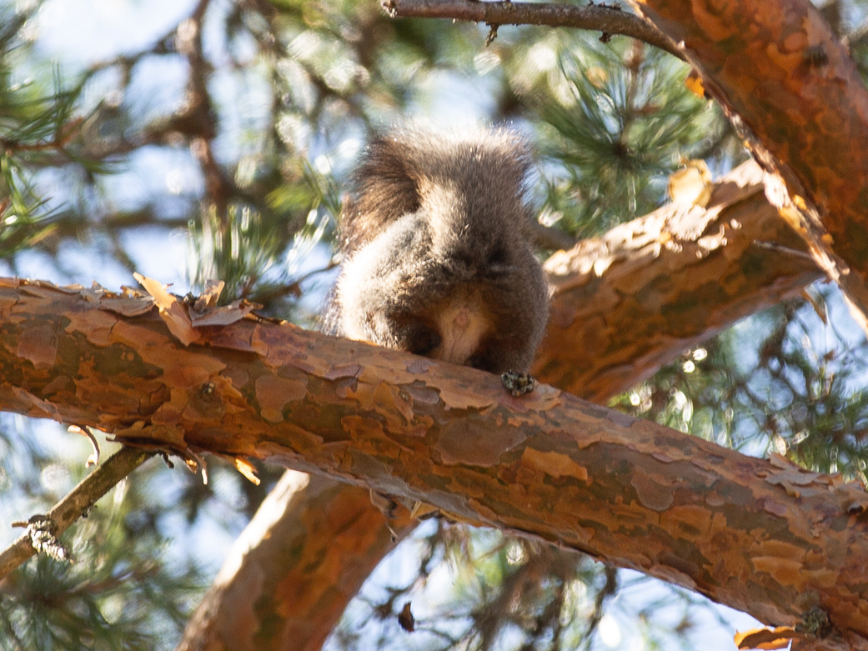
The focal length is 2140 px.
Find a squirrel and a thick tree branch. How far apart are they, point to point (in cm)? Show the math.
Squirrel: at (442, 251), depth ≈ 130.7 cm
Thick tree branch: at (352, 533), depth ≈ 138.4 cm
Difference across the image ≈ 18.9 cm
Depth difference = 138.4 - 130.7 = 7.7 cm
Total distance = √(difference across the image² + depth difference²) = √(18.9² + 7.7²) = 20.4 cm
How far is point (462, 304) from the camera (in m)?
1.308
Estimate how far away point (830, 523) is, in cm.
101.0
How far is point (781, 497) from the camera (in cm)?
102.2
